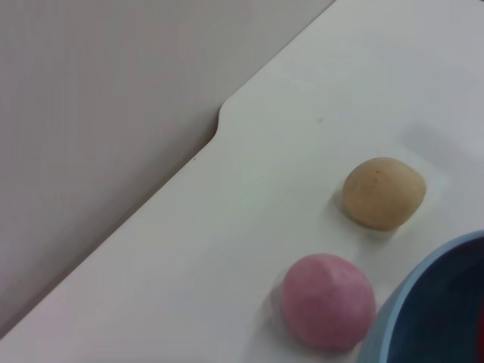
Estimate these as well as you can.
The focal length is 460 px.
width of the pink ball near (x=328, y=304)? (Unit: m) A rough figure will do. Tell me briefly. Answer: Around 0.06m, I'd say.
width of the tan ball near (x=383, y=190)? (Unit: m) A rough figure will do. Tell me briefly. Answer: Around 0.06m, I'd say.
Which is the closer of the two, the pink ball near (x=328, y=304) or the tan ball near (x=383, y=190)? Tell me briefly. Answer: Should be the pink ball.
